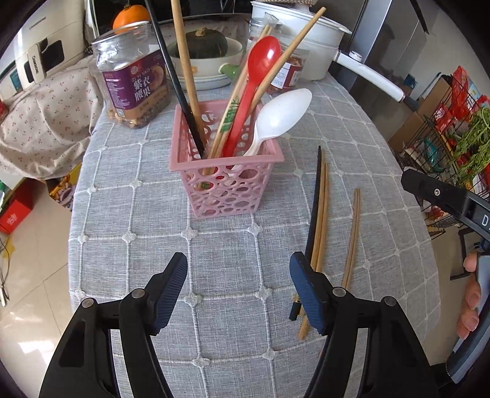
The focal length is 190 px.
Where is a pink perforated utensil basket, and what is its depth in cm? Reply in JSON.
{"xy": [227, 192], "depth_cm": 16.5}
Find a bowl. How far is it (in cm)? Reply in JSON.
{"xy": [208, 66], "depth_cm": 25.2}
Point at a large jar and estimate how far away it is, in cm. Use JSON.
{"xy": [128, 69], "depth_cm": 15.8}
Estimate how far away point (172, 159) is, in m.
0.118
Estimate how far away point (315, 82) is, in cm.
37.4
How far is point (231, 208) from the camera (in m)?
0.197
